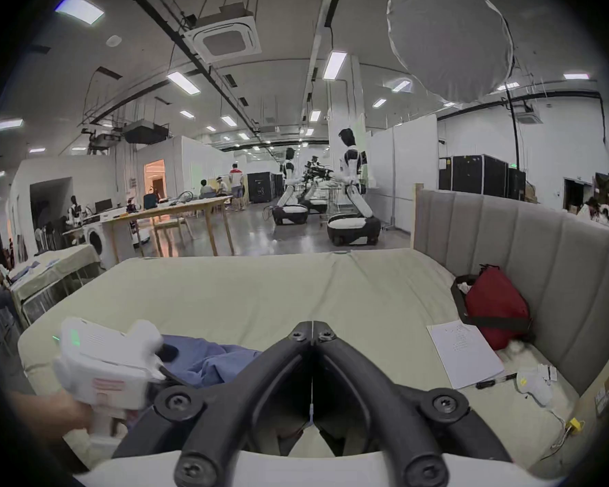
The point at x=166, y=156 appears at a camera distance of 5.49 meters.
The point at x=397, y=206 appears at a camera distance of 2.93 meters.
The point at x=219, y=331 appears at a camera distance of 0.48 meters.
